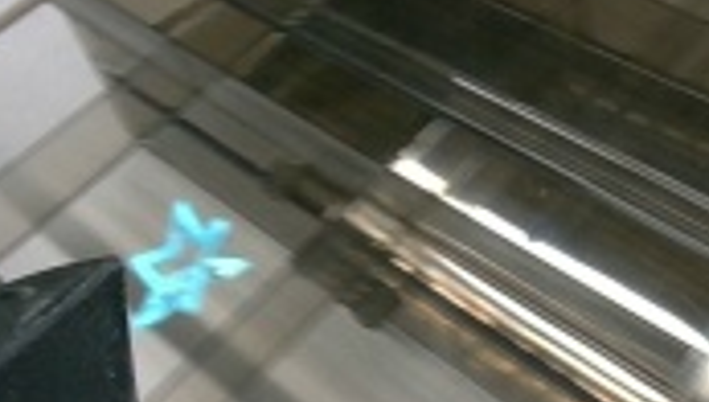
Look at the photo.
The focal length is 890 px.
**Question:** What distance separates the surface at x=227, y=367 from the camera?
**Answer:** 25.7 centimetres.

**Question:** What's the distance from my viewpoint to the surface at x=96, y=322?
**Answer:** 8.6 centimetres.

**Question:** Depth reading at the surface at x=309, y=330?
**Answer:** 25.9 centimetres.

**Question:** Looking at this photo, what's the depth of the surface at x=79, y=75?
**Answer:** 27.8 centimetres.

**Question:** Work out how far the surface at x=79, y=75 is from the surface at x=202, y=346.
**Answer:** 8.8 centimetres.

